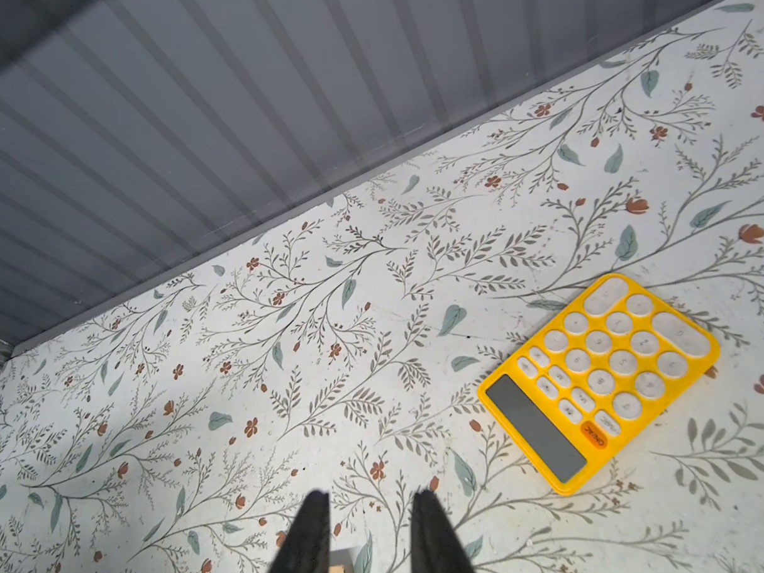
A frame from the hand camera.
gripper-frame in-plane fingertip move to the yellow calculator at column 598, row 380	0.156 m right, 0.102 m down
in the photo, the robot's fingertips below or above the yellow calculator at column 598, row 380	below
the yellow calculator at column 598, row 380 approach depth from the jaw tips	0.160 m
